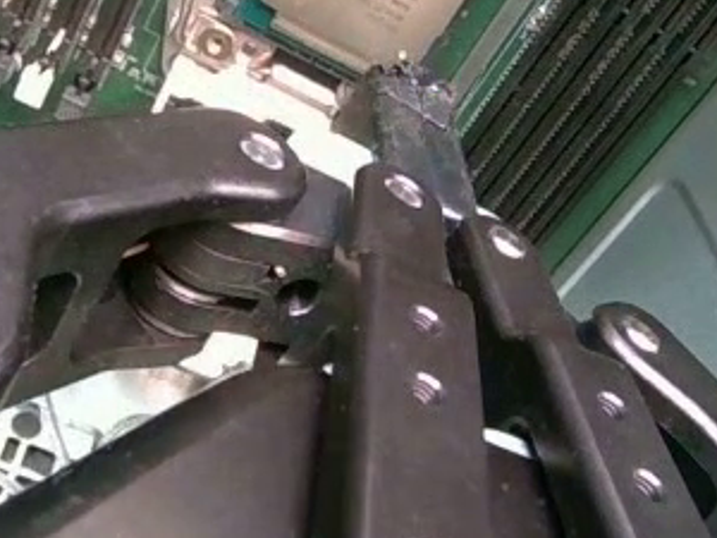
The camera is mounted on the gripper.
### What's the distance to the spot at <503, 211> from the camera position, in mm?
255 mm

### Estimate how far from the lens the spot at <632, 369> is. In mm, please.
114 mm

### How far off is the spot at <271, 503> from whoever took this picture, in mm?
74 mm

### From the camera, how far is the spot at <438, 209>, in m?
0.124 m

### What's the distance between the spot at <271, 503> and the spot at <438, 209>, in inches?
2.3 in

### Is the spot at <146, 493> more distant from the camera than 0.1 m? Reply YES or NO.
NO

